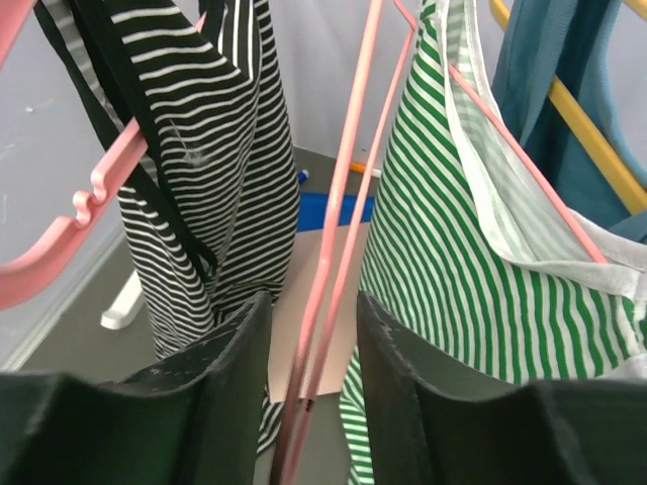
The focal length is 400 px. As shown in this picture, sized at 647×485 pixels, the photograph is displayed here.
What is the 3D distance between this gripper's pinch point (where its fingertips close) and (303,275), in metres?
0.382

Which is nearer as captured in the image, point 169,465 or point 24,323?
point 169,465

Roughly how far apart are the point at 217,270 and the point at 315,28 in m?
0.344

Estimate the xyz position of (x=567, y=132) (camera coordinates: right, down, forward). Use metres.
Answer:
(0.158, -0.073, 0.254)

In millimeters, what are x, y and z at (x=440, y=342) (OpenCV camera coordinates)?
(81, 67, 274)

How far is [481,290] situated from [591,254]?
0.250 ft

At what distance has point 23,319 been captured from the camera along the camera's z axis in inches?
22.69

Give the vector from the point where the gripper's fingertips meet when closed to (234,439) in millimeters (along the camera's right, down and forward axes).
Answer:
(-15, 20, -68)

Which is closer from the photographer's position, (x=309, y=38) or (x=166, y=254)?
(x=166, y=254)

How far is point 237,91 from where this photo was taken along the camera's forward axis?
236mm

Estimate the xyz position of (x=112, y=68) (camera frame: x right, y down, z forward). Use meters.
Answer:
(-0.097, -0.082, 0.181)

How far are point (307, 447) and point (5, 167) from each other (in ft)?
1.640

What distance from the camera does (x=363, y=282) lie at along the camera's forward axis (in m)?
0.393

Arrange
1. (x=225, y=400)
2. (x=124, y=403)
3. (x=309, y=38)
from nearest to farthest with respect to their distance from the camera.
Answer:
1. (x=124, y=403)
2. (x=225, y=400)
3. (x=309, y=38)

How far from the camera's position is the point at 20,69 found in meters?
0.461

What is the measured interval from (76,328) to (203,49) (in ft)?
1.610

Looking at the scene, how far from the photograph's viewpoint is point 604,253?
0.171 meters

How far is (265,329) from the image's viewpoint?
0.125 metres

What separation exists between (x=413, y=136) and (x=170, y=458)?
0.899 feet

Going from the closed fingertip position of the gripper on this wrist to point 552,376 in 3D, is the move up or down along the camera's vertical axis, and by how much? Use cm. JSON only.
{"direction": "down", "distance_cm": 4.0}

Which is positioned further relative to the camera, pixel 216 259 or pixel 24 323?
pixel 24 323

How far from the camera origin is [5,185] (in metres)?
0.492

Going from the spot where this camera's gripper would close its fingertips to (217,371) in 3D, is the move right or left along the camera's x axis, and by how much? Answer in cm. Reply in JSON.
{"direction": "left", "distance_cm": 1.7}

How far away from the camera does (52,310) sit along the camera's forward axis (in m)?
0.570

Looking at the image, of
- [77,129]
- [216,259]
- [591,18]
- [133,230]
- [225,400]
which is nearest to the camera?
[225,400]

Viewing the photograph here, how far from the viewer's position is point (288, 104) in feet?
2.039

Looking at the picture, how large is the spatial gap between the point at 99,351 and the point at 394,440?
1.826 feet
